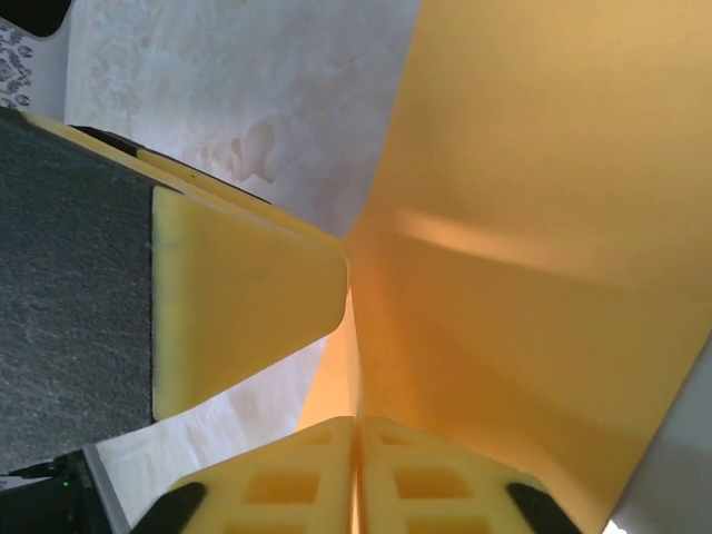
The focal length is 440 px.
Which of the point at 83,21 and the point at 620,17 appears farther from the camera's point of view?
the point at 83,21

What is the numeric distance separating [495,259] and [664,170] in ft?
0.12

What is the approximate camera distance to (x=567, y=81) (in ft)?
0.30

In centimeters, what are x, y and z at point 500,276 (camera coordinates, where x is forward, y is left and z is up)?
(10.4, -3.4, -0.1)

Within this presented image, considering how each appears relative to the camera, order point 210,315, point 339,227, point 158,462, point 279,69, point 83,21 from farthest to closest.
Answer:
point 83,21
point 158,462
point 279,69
point 339,227
point 210,315

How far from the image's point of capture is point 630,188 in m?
0.08

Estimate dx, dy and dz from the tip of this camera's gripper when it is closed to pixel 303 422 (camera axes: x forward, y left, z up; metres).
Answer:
(0.068, 0.020, -0.020)

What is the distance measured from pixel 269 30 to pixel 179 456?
0.745 ft

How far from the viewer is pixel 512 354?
0.10 m

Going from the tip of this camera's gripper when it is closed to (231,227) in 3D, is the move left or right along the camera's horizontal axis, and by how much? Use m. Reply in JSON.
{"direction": "left", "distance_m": 0.020}

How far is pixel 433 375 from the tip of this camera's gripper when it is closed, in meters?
0.03

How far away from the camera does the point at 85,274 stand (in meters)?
0.05

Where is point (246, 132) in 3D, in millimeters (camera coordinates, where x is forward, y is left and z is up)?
(197, 50, 63)

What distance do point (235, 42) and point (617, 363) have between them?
208 millimetres

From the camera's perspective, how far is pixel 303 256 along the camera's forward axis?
84 millimetres

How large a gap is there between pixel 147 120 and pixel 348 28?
0.21 m

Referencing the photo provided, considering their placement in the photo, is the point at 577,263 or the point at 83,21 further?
the point at 83,21

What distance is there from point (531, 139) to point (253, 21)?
0.503ft

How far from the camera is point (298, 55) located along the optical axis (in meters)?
0.17

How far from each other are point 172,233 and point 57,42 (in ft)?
2.17

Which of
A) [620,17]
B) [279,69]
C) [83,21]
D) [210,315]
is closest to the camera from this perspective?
[210,315]

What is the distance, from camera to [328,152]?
15.3 cm

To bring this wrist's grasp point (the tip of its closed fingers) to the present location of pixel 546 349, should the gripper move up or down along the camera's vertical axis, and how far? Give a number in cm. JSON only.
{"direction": "up", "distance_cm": 1.8}

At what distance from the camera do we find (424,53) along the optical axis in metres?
0.12

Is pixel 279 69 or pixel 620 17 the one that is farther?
pixel 279 69

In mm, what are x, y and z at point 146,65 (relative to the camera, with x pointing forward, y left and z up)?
(305, 148, 145)

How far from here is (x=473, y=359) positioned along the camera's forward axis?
0.11m
